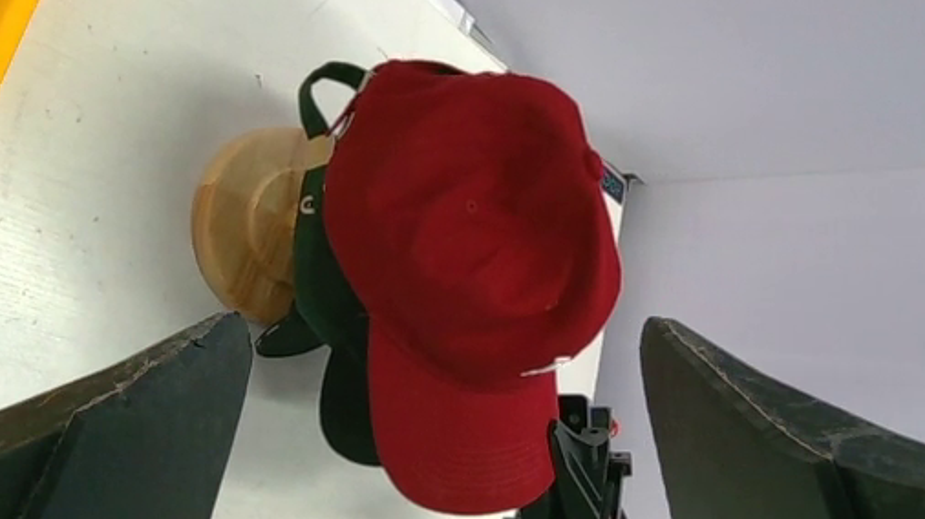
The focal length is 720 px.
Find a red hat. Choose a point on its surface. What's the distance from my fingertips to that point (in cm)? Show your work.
Where the fingertips would meet: at (443, 332), depth ≈ 14.9 cm
Red hat: at (468, 225), depth ≈ 36.9 cm
Forward = object depth - fingertip depth = 36.9 - 14.9 = 22.0 cm
Right of the fingertips ≈ 0.5 cm
Down from the fingertips ≈ -3.0 cm
Straight-line distance = sqrt(forward^2 + right^2 + down^2) = sqrt(22.0^2 + 0.5^2 + (-3.0)^2) = 22.2 cm
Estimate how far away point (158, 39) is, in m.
0.489
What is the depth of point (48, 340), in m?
0.434
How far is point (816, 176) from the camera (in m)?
0.924
